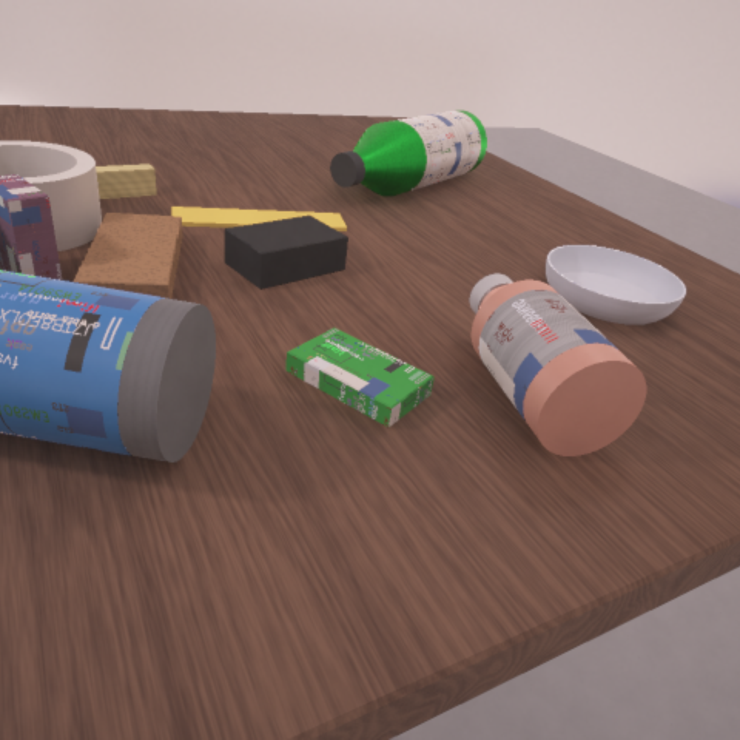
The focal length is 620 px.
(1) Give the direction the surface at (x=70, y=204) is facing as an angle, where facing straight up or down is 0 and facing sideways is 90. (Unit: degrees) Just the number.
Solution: 90
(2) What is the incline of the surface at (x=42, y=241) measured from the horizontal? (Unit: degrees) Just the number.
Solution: 90
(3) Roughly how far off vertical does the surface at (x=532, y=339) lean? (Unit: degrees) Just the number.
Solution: 44
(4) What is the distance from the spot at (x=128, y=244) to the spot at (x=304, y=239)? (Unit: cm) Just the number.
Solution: 11.5
